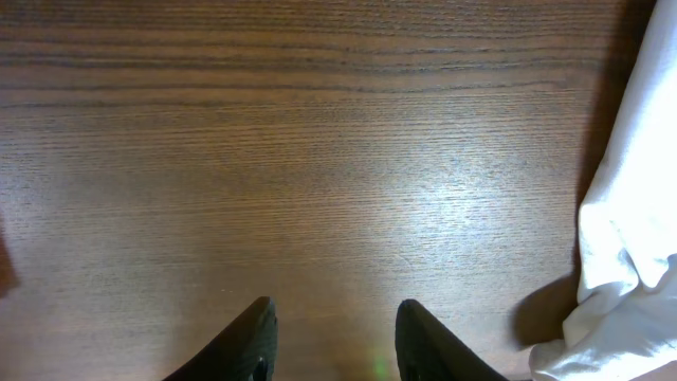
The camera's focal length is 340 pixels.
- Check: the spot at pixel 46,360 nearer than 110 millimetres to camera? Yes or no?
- no
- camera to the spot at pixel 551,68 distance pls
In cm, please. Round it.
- roughly 19 centimetres
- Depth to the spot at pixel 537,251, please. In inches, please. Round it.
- roughly 10 inches
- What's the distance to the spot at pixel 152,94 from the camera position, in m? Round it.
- roughly 0.18 metres
